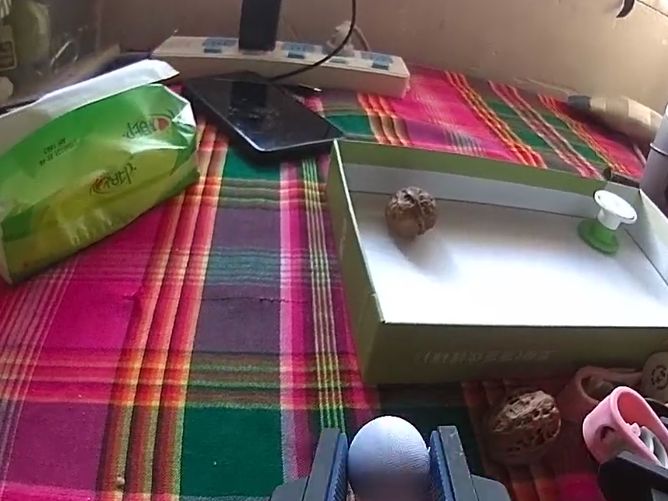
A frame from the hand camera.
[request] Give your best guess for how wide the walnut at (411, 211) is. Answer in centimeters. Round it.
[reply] 3
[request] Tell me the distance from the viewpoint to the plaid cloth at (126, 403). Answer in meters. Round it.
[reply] 0.16
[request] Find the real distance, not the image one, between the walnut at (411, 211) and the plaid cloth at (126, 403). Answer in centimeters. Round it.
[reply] 17
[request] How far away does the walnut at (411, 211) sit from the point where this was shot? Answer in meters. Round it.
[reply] 0.25
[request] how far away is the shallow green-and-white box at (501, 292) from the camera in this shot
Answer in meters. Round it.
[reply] 0.25
